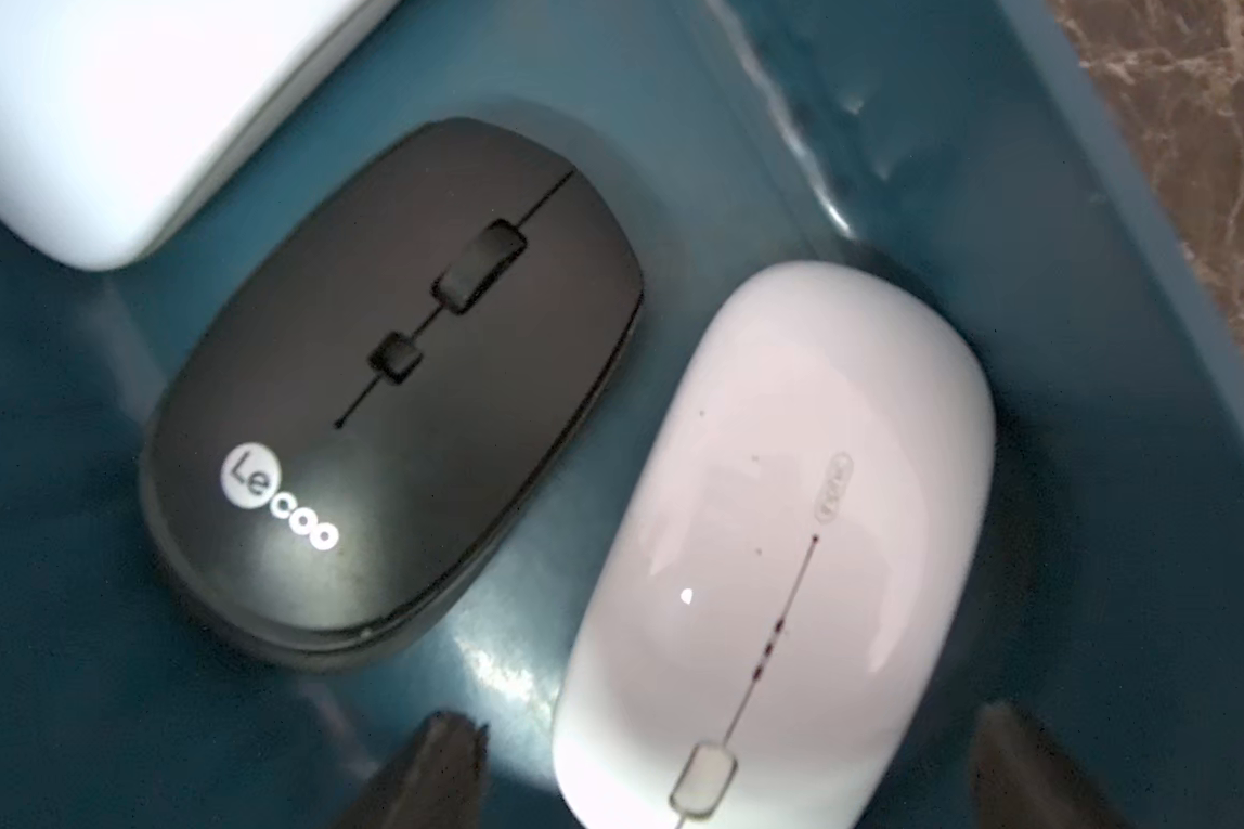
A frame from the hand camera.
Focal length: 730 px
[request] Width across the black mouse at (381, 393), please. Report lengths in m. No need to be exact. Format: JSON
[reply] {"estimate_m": 0.06}
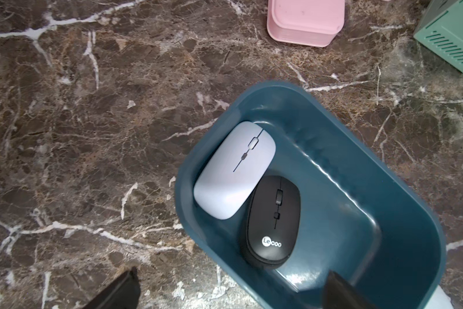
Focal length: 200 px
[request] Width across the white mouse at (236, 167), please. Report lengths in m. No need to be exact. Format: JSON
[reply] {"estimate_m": 0.06}
